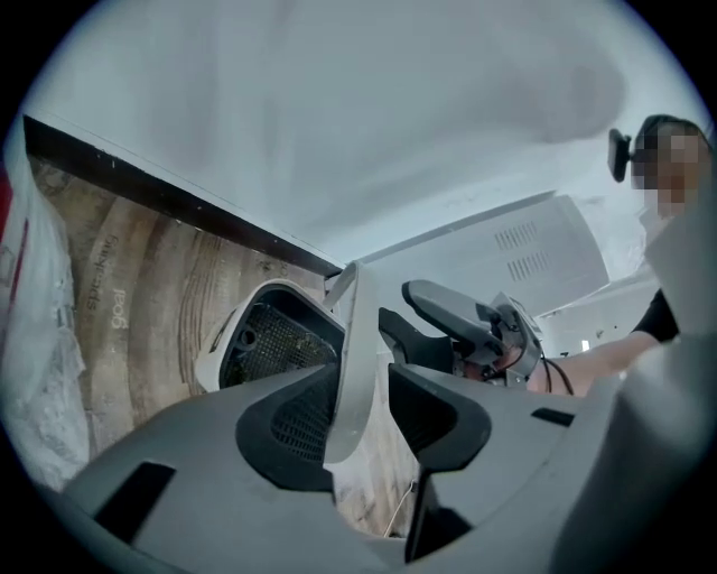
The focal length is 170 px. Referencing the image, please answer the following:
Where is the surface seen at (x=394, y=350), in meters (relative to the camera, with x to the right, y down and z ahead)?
(0.036, 0.064, 0.162)

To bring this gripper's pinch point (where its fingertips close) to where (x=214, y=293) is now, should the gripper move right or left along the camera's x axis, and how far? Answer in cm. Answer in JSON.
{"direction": "left", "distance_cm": 28.7}

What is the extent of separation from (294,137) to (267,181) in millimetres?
85

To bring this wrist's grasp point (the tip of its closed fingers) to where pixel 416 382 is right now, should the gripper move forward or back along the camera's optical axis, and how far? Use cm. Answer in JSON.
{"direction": "back", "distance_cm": 3.8}

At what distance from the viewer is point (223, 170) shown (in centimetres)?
18.0

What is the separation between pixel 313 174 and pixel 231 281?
265 millimetres

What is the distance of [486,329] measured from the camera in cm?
12.4

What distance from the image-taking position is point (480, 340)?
0.127 meters

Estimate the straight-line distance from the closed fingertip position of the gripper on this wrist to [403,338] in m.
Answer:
0.058

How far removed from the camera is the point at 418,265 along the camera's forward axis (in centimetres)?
43.1

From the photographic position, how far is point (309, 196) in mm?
275

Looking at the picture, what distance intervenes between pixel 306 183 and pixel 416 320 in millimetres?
382

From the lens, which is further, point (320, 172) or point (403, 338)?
point (320, 172)

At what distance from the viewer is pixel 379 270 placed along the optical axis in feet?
1.592

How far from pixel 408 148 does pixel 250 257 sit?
15.05 inches

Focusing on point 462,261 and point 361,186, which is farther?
point 462,261

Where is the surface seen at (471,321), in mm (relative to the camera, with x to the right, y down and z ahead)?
(94, 29, 125)

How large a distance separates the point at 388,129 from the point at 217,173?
0.829ft

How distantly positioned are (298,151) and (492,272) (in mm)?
444

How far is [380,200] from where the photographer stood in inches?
12.30

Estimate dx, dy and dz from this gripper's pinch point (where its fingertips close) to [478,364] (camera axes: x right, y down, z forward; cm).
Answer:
(11.3, 2.6, 3.1)

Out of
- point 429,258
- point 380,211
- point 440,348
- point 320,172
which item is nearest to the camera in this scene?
point 440,348

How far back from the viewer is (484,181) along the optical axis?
27.2cm

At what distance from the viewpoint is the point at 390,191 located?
11.52 inches

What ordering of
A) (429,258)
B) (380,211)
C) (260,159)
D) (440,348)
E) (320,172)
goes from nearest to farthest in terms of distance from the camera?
(440,348) < (260,159) < (320,172) < (380,211) < (429,258)

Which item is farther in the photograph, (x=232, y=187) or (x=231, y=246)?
(x=231, y=246)

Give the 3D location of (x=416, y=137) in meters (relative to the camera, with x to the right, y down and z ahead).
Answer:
(0.083, -0.216, 0.191)
